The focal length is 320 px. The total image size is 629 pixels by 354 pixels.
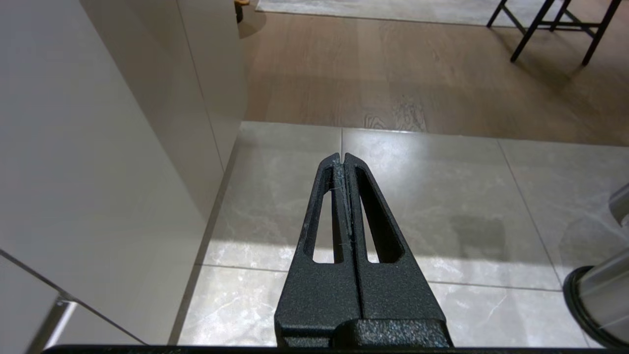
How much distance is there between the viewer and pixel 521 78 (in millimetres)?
1606

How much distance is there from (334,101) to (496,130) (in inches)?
26.60

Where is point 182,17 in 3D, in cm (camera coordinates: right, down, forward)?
(-24.4, -30.1, 59.6)

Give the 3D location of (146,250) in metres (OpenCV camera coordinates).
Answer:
(-0.291, 0.121, 0.556)

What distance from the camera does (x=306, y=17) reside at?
199.0 centimetres

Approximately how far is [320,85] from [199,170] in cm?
87.8

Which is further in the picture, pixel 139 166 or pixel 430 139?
pixel 430 139

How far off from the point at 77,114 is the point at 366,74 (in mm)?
1382

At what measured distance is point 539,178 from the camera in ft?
3.727

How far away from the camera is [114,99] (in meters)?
0.430

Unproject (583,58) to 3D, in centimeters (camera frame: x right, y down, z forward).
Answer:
(147.0, -66.4, 175.0)

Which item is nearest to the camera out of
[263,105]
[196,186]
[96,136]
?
[96,136]

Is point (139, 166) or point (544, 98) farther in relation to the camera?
point (544, 98)

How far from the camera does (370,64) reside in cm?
163.8

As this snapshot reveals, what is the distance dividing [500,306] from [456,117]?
31.84 inches

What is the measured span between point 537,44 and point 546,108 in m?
0.673

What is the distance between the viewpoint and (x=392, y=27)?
1.939 m

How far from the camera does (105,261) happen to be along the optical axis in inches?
17.64

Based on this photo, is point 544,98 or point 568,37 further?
point 568,37

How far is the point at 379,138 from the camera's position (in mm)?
1248

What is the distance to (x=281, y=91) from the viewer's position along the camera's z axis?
1439mm

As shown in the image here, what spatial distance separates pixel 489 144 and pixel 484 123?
0.446ft

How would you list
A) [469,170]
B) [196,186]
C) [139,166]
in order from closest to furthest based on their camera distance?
[139,166] < [196,186] < [469,170]
